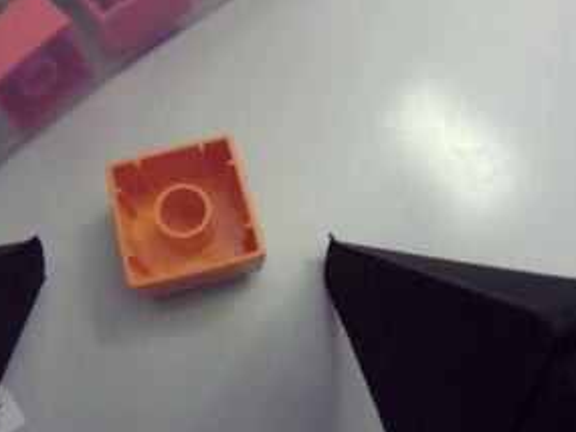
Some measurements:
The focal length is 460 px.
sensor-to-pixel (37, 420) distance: 10 cm
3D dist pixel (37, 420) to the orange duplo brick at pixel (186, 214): 7 cm
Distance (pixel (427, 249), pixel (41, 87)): 12 cm
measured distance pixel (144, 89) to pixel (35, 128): 4 cm
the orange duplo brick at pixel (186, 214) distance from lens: 11 cm
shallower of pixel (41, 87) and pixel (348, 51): pixel (41, 87)
